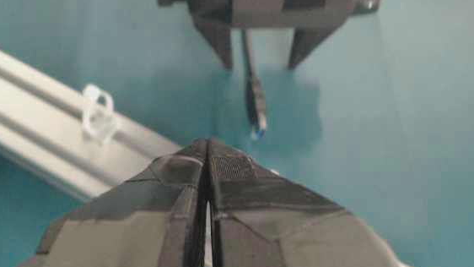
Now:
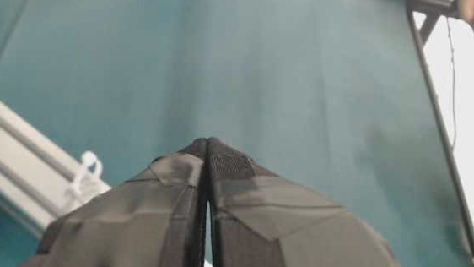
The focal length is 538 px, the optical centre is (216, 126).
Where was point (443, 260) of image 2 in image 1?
out of view
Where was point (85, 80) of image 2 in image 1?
[82, 4]
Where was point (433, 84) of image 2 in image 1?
out of view
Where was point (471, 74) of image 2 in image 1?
out of view
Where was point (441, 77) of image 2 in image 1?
out of view
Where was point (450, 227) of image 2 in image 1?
out of view
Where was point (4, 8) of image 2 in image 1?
out of view
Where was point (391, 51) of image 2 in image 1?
out of view
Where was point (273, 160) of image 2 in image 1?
[309, 52]
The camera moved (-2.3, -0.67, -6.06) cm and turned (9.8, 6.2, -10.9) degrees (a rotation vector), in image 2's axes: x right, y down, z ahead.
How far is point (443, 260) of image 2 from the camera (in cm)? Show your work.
In image 1: out of view, so can't triangulate
Depth ≈ 48.2 cm
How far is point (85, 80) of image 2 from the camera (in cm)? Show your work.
In image 1: (82, 4)
Lens distortion: small
With the camera's turn undone = (82, 4) rotated by (-9.8, -6.2, 10.9) degrees = (40, 67)
Parallax in x = 40 - 85 = -45 px
Pixels from centre = 40 - 216 = -176 px
Depth = (focal length · move right - pixels from centre · move ahead) / parallax = (538 · (-2.3) - (-176) · (-6.06)) / (-45) = (-1237.4 - 1066.56) / (-45) = -2303.96 / (-45) = 51.2 cm
